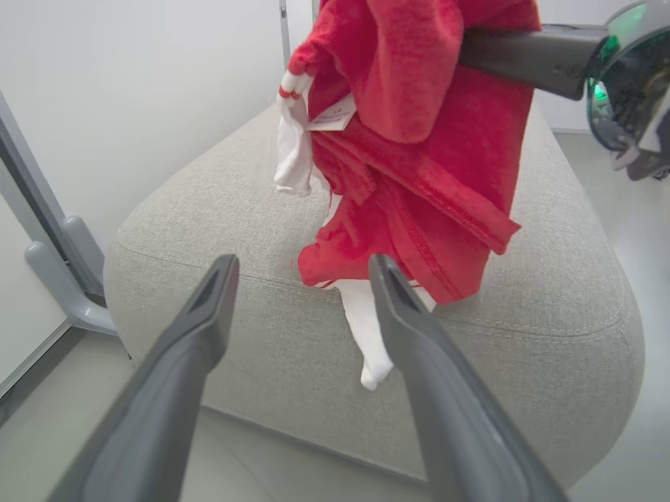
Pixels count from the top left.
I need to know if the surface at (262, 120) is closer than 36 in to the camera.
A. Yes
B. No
A.
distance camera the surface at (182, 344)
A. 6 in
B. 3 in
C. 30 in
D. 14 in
B.
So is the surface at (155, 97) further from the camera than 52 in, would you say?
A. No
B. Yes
A.
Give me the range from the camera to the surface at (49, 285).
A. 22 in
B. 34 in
A.
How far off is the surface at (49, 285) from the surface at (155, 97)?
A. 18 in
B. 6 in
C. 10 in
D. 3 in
A.
